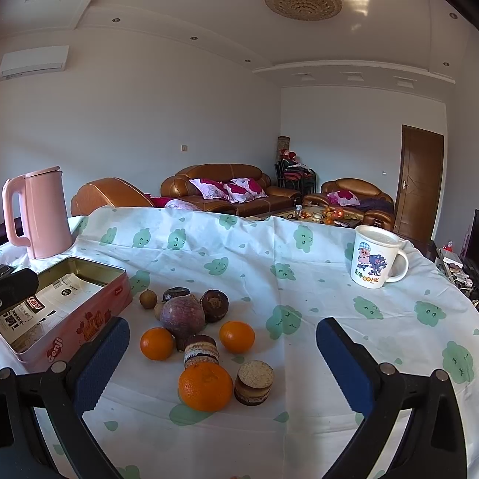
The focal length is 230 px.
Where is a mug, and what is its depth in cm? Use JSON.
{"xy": [374, 261], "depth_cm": 33.0}
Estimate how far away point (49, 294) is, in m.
0.29
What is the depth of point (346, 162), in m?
3.57
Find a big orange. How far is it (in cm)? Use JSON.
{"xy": [205, 385], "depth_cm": 16.0}
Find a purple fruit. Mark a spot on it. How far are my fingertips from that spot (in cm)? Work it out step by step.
Where the fingertips would meet: pixel (224, 316), depth ≈ 12.9 cm
Purple fruit: pixel (185, 317), depth ≈ 23.2 cm
Forward = object depth - fingertip depth = 23.2 - 12.9 = 10.3 cm
Right of the fingertips ≈ -4.0 cm
Down from the fingertips ≈ 3.1 cm
Total distance = sqrt(forward^2 + right^2 + down^2) = sqrt(10.3^2 + (-4.0)^2 + 3.1^2) = 11.5 cm
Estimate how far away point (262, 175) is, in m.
3.78
